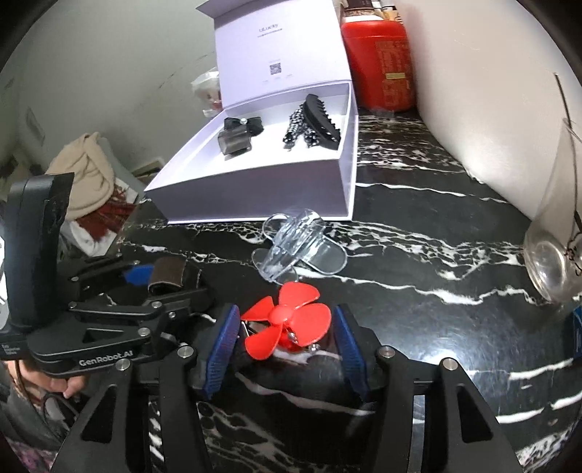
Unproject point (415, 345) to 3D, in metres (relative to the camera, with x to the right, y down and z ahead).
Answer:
(0.075, 0.057, 0.107)

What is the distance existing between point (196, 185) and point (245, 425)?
196mm

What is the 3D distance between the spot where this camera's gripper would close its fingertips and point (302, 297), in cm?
1.5

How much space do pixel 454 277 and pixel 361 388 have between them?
0.351 feet

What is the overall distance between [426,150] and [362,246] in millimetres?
156

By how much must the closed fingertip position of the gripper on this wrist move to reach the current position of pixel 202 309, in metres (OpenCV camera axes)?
(-0.066, 0.010, 0.028)

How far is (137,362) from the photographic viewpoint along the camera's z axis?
0.089 m

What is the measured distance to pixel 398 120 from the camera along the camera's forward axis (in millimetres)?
254

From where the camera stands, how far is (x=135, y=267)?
0.527ft

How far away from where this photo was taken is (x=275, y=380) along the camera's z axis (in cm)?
12.1

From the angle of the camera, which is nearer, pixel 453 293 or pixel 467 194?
pixel 453 293

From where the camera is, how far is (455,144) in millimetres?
171

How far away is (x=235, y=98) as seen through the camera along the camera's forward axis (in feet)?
1.034

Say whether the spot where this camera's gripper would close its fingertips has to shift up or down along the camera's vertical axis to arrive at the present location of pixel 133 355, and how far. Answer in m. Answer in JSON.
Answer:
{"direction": "down", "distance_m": 0.021}

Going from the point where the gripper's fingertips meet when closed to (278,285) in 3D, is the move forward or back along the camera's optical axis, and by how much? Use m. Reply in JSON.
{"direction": "forward", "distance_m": 0.032}

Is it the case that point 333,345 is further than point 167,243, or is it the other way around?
point 167,243

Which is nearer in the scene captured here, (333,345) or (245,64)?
(333,345)

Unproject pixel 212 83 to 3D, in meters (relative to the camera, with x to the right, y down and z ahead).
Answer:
(-0.137, -0.303, 0.314)

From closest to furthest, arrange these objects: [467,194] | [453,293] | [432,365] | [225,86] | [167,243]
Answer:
[432,365]
[453,293]
[467,194]
[167,243]
[225,86]

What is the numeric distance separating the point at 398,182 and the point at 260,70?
11.23 inches

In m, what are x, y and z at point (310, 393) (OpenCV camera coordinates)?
(0.014, 0.084, 0.111)

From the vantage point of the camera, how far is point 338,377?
0.111 m

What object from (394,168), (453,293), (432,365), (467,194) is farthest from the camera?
(394,168)

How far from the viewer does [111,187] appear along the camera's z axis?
67.5cm

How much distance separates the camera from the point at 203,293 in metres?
0.156

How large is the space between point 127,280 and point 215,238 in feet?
0.313

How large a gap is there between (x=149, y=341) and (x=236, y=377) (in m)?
0.062
